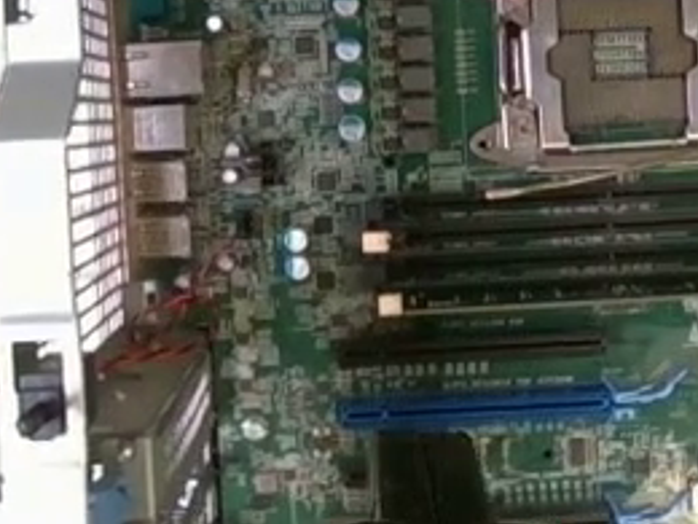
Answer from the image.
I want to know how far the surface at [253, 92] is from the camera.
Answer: About 350 millimetres.
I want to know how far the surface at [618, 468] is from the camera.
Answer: About 371 millimetres.
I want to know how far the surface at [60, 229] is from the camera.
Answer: About 207 millimetres.
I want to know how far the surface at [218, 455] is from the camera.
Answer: About 369 millimetres.
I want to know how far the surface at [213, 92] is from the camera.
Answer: About 349 millimetres.
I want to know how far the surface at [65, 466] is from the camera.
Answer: About 214 millimetres.
